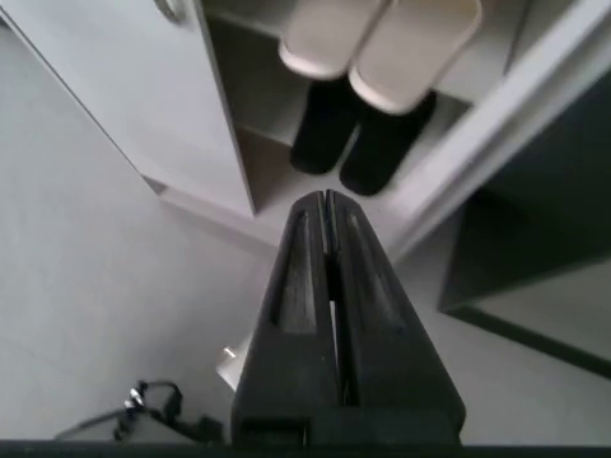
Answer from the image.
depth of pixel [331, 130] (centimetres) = 62.8
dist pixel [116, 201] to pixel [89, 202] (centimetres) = 6.9
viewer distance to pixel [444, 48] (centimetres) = 40.8
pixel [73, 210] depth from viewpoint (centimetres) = 101.2
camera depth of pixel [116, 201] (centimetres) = 101.1
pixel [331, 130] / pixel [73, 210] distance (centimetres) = 73.3
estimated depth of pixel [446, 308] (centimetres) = 95.4
